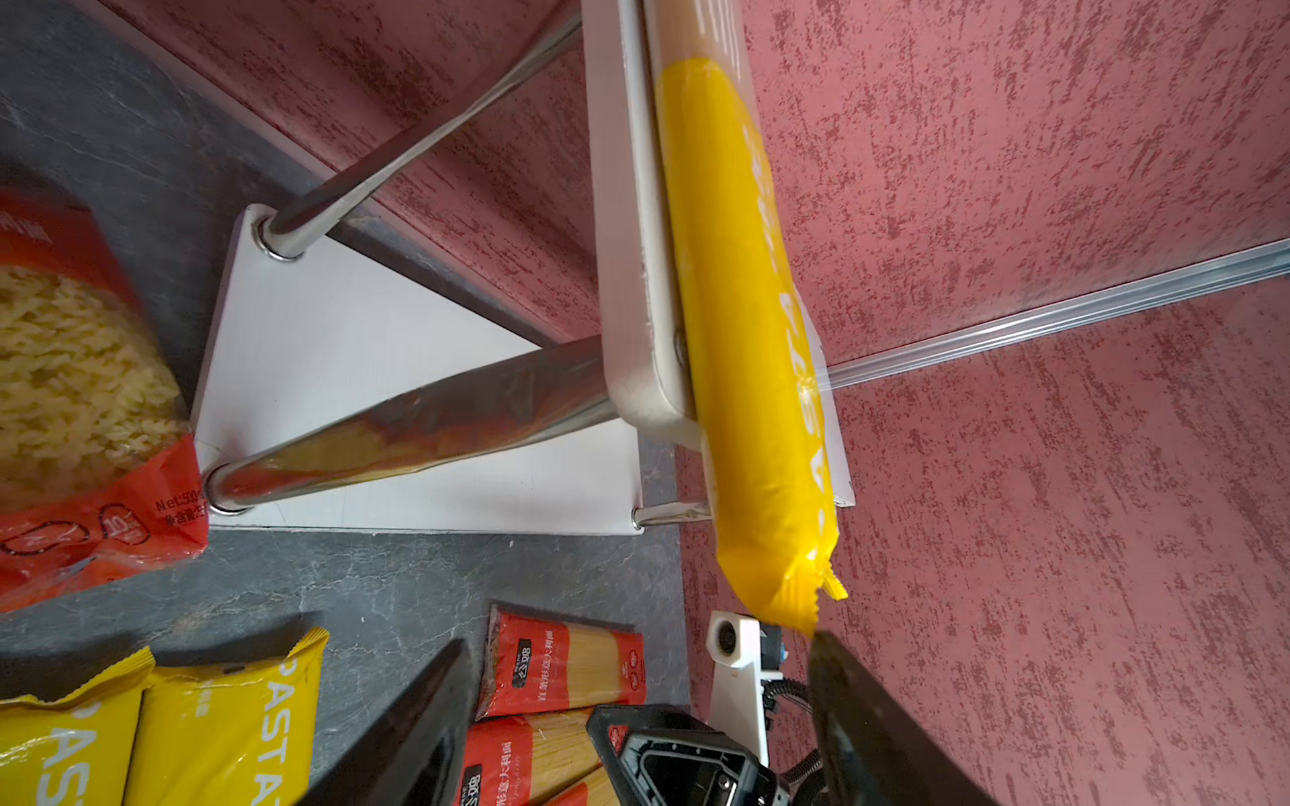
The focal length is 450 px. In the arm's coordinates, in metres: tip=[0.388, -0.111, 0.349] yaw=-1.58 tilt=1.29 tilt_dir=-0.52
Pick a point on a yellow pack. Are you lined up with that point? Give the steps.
Yellow pack: pixel (226, 720)
Where the gripper would land, going straight down: (97, 678)
Gap right in the image ~ 0.060 m
Gap up in the image ~ -0.020 m
Image right, in the arm's axes = (cos(yaw), sin(yaw)) = (cos(-1.58), sin(-1.58)) = (-0.009, -1.000)
Image up, in the arm's axes = (-sin(yaw), cos(yaw)) = (1.000, -0.009)
Move = gap right * image right + gap up * image up = 0.060 * (-0.009, -1.000) + (-0.020) * (1.000, -0.009) = (-0.021, -0.060) m
Goal = tip + move = (0.388, -0.111) + (-0.021, -0.060) = (0.367, -0.171) m
Distance to move = sqrt((-0.021)**2 + (-0.060)**2) = 0.064 m
Lined up (within 0.02 m)? 0.064 >= 0.02, so no
